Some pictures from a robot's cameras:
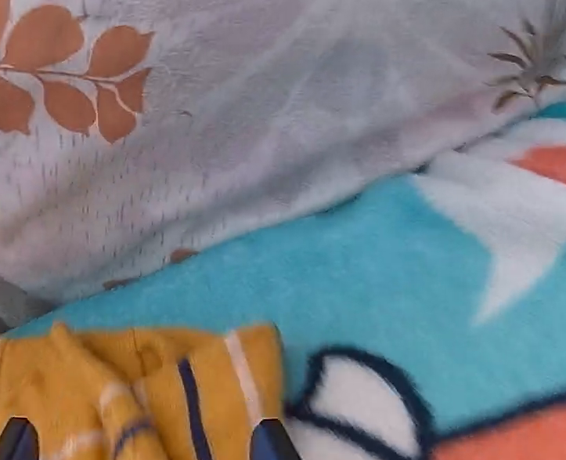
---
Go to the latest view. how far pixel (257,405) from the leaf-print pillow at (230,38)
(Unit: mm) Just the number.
137
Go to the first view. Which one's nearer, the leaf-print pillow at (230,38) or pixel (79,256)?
leaf-print pillow at (230,38)
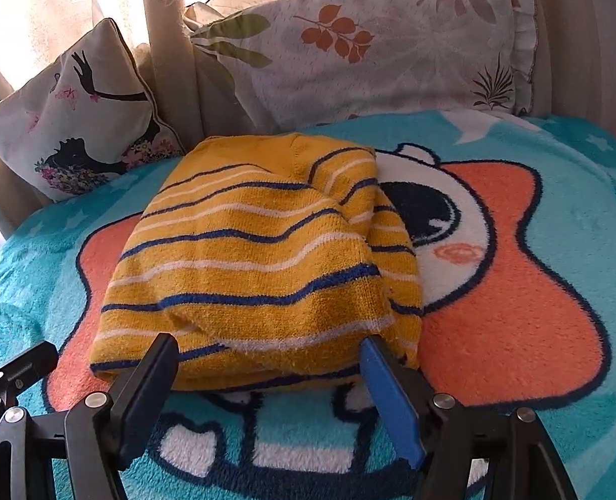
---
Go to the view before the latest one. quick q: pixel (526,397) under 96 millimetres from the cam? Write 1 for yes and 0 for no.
0
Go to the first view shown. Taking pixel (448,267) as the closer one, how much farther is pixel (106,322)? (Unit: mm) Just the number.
44
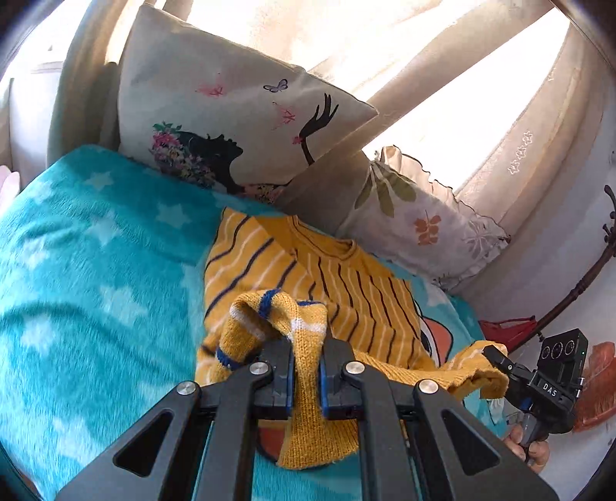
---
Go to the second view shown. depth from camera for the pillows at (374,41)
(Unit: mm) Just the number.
300
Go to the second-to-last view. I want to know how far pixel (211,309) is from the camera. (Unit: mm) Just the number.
137
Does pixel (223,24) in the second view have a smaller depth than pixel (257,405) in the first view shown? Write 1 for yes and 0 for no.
0
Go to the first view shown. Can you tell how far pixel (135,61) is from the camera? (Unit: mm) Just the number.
169
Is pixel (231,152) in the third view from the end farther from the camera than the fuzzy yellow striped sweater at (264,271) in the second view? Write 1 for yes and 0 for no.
1
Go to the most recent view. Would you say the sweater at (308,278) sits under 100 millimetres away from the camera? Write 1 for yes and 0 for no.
0
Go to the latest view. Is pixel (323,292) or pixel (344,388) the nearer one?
pixel (344,388)
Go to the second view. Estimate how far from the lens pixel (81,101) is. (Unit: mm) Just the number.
299
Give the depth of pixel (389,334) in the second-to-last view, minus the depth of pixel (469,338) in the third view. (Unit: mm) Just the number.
-386
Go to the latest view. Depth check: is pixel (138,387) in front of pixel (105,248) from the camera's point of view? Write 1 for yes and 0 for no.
1
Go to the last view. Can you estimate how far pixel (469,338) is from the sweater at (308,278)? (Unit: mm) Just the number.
522
